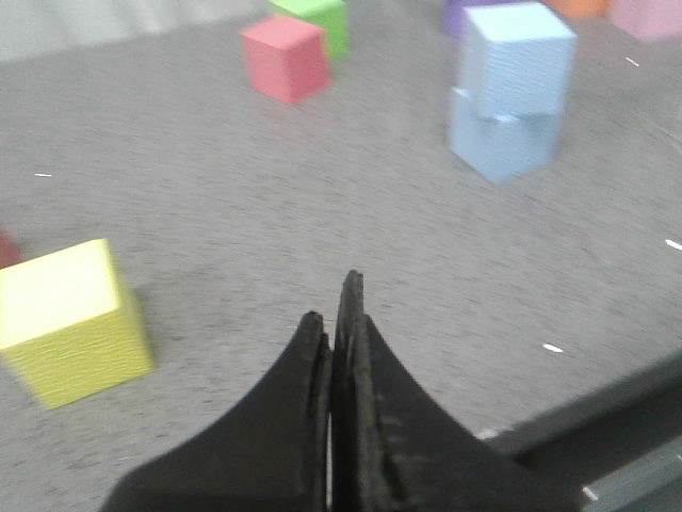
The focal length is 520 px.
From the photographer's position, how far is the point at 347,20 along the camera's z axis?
69.5 cm

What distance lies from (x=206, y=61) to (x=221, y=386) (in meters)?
0.445

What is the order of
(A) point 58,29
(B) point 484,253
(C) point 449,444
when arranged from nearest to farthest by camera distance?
(C) point 449,444
(B) point 484,253
(A) point 58,29

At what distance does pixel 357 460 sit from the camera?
0.238 ft

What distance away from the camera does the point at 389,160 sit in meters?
0.467

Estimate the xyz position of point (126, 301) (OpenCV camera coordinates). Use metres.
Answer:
(-0.128, 0.040, 0.316)

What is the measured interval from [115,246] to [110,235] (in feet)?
0.053

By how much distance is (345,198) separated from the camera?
1.412 ft

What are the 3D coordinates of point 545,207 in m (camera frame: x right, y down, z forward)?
(0.158, -0.021, 0.411)

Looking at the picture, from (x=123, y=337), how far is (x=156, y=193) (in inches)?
7.20

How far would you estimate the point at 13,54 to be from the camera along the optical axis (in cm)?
65.2

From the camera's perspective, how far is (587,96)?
530 mm

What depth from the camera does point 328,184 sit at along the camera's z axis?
446 mm

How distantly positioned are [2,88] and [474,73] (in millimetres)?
529

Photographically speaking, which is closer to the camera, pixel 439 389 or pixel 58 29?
pixel 439 389

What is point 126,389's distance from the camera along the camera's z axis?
310 mm

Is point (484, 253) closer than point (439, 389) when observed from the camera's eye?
No

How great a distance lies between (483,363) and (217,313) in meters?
0.172

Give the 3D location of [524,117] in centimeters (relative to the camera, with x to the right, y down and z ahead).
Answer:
(14.1, -9.0, 40.7)

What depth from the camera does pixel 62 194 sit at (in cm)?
45.2

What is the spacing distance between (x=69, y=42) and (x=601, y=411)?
2.297ft

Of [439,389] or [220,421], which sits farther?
[439,389]

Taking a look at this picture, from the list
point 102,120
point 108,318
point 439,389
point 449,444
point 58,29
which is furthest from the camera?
point 58,29
